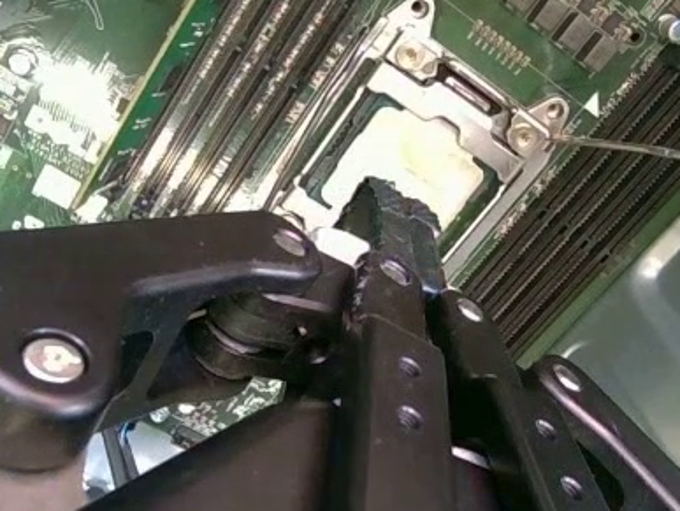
Query: Tell me if the thin metal lever rod located at (651, 150) is farther away than the spot at (260, 218).
Result: Yes.
Query: Tell which is farther away: the spot at (294, 35) or the spot at (139, 301).
Result: The spot at (294, 35).
Query: I'd like to know the distance between the spot at (679, 83) and the thin metal lever rod located at (651, 150). (Unit: centimetres) Roughly is fine. Don't use digits.
Result: Two centimetres.
Query: What's the distance from my viewpoint to the spot at (533, 343)? (Unit: centimetres) Roughly is fine. Don't use digits.
Result: Twenty-seven centimetres.
Query: Where along the depth axis is the spot at (357, 90), counting from the camera? (Unit: centimetres) Roughly is fine. Don't use digits.
Result: Twenty-two centimetres.
Query: Say whether the spot at (679, 83) is located less than 55 centimetres from the camera that shot this.
Result: Yes.
Query: How far apart, point to point, are the spot at (139, 301) and the spot at (294, 35)? (Unit: centimetres) Roughly is fine. Don't use digits.
Result: Fifteen centimetres.
Query: What depth would a depth sensor at the camera report for the spot at (283, 148)? (Unit: centimetres) Roughly is fine. Don't use digits.
Result: Twenty-three centimetres.
